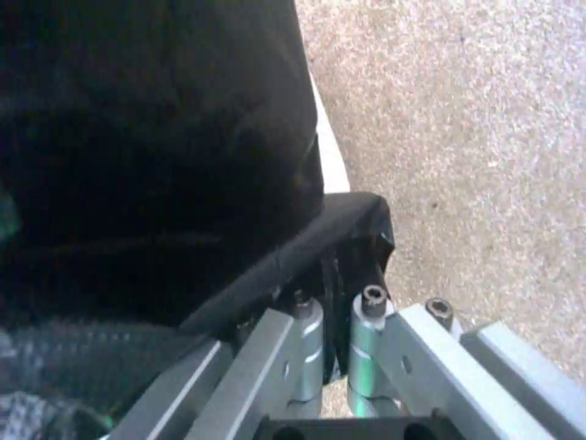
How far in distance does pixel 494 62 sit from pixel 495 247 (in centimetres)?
13.4

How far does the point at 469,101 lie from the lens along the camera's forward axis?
0.285 metres

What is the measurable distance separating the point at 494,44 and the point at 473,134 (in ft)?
0.232

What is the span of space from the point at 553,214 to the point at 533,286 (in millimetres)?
49

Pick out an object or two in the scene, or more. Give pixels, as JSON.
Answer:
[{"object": "bag", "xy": [153, 153]}]

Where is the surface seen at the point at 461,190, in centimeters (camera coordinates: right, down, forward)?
(15.8, -2.0, 27.8)

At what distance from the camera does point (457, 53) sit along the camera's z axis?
29.6cm

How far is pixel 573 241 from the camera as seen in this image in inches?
9.62

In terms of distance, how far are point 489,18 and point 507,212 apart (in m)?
0.146

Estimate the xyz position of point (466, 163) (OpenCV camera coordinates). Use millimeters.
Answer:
(163, -40, 279)

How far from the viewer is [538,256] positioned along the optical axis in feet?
0.825

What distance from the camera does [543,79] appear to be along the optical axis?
0.265 m

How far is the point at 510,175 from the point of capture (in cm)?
26.5

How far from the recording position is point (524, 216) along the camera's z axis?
0.258 metres

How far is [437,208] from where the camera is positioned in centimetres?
28.5
